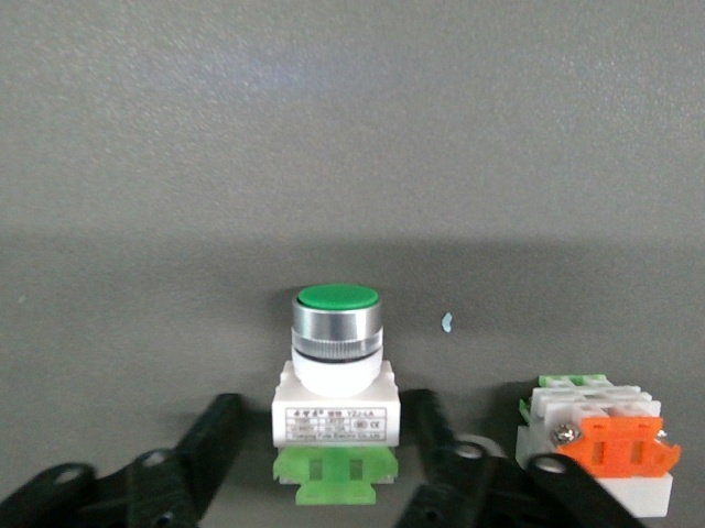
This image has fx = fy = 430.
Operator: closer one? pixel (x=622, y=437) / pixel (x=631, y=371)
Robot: Pixel (x=622, y=437).
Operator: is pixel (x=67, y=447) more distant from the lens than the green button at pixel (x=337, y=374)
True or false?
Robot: True.
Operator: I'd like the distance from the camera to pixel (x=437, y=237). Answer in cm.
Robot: 13.9 cm.
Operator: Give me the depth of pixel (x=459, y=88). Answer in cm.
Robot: 12.9 cm.
